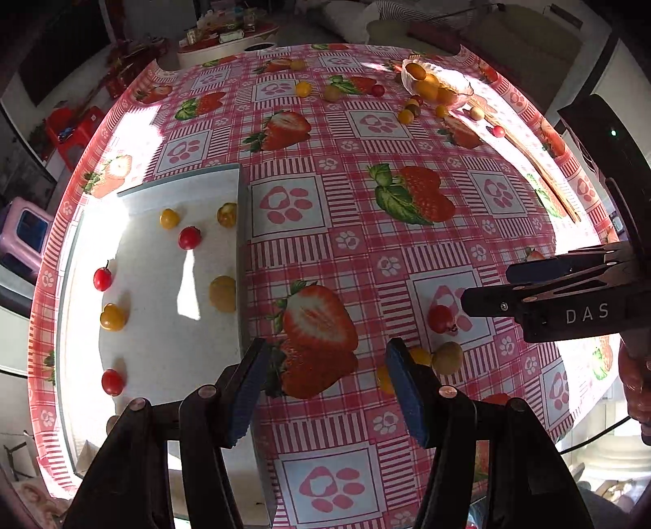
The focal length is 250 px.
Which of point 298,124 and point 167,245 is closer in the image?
point 167,245

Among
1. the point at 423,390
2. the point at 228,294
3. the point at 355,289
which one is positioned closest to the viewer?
the point at 423,390

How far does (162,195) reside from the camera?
20.3 centimetres

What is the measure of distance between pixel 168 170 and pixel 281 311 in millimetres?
226

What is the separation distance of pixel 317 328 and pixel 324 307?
0.017 metres

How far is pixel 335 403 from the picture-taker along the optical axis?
0.534ft

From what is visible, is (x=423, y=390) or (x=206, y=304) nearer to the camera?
(x=423, y=390)

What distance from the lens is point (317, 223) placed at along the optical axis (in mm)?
213

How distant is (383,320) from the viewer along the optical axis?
18.6cm

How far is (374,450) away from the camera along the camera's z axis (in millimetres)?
150

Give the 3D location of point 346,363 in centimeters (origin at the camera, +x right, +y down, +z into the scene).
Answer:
(1.3, 6.2, 17.4)

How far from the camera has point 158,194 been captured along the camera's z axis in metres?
0.200

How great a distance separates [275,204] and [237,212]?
51 mm

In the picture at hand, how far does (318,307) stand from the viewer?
188 mm

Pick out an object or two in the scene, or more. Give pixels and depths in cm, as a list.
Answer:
- bowl (460, 98): 26.0 cm
- white tray (163, 326): 17.0 cm

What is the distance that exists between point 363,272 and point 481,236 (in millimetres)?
133

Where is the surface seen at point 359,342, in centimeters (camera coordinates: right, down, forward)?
(2.3, 4.8, 17.9)

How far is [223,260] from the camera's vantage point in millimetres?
194
